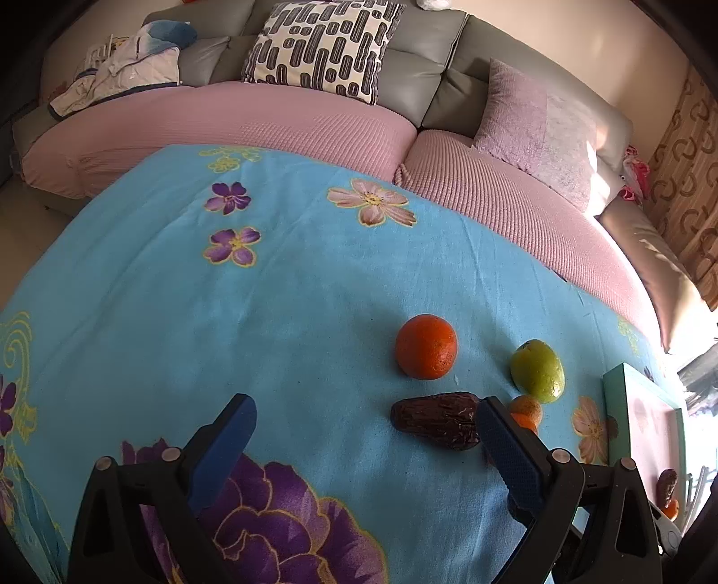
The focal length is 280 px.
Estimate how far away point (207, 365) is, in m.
0.131
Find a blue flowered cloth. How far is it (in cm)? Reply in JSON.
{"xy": [220, 272], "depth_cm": 16.4}
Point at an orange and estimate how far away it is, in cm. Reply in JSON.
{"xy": [425, 349], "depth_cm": 14.8}
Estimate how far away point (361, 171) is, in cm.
34.9
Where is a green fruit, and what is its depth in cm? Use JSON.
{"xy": [537, 369], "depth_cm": 16.4}
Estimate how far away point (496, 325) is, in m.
0.209
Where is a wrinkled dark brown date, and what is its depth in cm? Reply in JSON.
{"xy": [442, 418], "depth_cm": 13.3}
